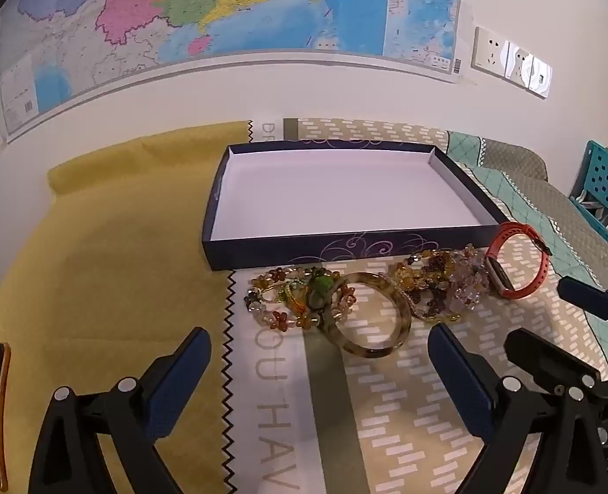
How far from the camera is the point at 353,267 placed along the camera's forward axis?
0.706 ft

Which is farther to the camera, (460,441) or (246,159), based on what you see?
(246,159)

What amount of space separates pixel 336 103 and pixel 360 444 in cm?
43.0

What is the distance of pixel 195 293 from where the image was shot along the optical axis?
19.2 cm

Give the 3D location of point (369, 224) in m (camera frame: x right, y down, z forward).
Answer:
(0.063, -0.021, 0.252)

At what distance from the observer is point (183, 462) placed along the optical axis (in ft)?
0.33

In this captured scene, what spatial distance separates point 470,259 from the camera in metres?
0.20

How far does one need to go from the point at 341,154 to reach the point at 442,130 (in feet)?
0.76

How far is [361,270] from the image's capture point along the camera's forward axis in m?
0.21

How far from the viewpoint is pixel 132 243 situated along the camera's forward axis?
0.23 metres

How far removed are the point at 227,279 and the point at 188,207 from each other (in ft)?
0.41

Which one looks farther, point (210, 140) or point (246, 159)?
point (210, 140)

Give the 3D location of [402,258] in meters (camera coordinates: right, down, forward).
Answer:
(0.086, 0.010, 0.224)

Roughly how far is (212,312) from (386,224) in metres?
0.18

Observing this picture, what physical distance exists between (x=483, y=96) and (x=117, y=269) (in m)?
0.63

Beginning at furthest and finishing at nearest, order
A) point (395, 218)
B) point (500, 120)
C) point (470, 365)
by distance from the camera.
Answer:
point (500, 120) → point (395, 218) → point (470, 365)

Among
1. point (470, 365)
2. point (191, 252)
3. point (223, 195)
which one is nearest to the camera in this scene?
point (470, 365)

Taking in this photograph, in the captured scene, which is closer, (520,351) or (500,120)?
(520,351)

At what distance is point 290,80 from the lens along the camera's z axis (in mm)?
350

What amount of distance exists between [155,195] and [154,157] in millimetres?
111

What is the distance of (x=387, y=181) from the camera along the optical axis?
314 mm

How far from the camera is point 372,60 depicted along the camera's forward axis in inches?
13.20

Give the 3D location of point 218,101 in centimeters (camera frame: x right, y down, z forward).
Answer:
(-13.4, -22.5, 35.6)
